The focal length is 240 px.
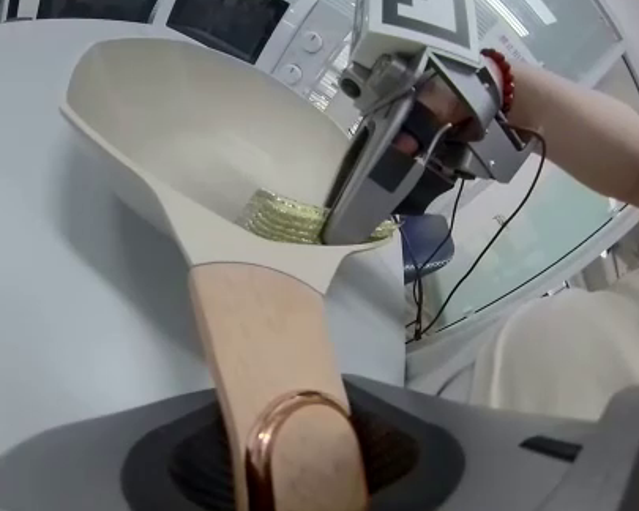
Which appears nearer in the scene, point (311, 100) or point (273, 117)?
point (273, 117)

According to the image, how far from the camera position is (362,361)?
8.40 inches

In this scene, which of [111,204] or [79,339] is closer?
[79,339]

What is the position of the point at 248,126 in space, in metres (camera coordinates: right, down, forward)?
(-0.090, -0.170, 0.280)

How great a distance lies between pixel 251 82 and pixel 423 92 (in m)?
0.242

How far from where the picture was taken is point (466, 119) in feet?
0.378

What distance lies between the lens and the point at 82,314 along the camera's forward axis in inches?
3.76

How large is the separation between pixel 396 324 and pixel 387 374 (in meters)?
0.077

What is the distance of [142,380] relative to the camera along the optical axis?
100 mm

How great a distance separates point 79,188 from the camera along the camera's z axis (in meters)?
0.130

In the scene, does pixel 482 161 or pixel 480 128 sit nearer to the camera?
pixel 480 128

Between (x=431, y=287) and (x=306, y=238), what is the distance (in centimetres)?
184.9

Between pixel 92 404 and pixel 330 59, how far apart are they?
593 millimetres

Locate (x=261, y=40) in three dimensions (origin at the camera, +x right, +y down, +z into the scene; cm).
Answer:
(-10.9, -45.5, 38.9)

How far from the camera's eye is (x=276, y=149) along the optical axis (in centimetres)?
29.9

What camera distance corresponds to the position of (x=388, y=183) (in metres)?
0.132

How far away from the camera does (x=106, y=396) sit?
8.3cm

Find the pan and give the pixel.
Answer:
[191, 130]
